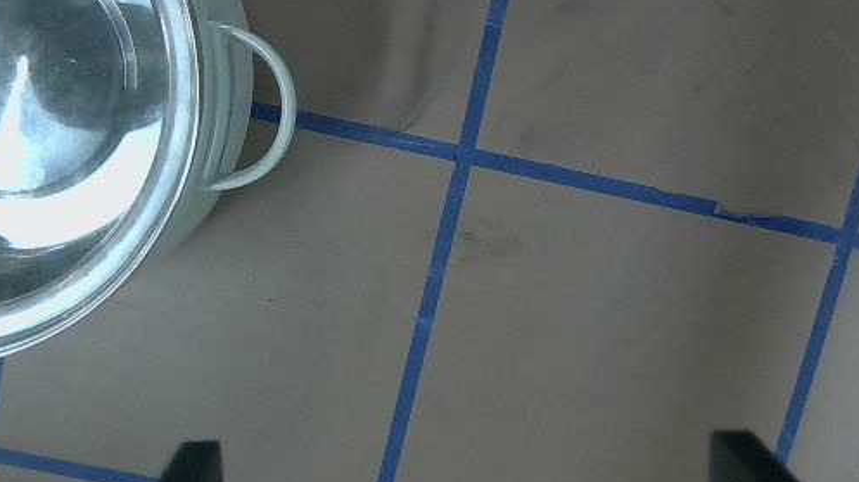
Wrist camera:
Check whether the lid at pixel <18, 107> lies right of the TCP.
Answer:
no
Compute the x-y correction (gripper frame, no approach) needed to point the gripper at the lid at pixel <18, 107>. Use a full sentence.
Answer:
The sideways and vertical offset from the gripper's axis to the lid at pixel <18, 107> is 0.195 m to the left and 0.062 m up.
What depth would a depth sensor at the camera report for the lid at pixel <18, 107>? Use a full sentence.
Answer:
The distance from the camera to the lid at pixel <18, 107> is 0.381 m.
